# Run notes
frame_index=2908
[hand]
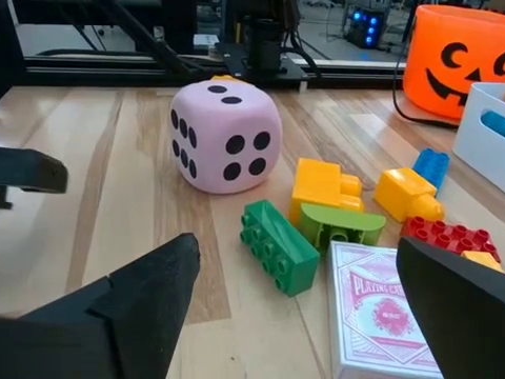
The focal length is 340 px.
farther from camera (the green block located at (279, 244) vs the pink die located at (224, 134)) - The pink die.
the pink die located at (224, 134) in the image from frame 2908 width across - 9.8 cm.
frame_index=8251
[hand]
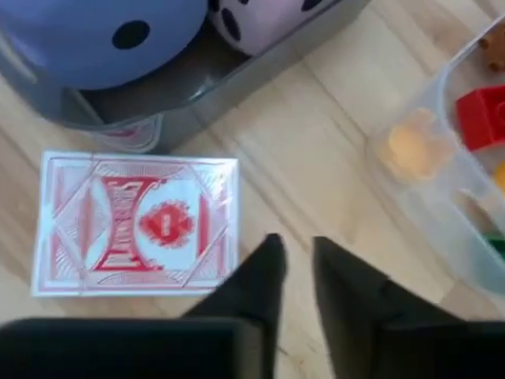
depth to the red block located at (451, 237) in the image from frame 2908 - 25.9 cm.
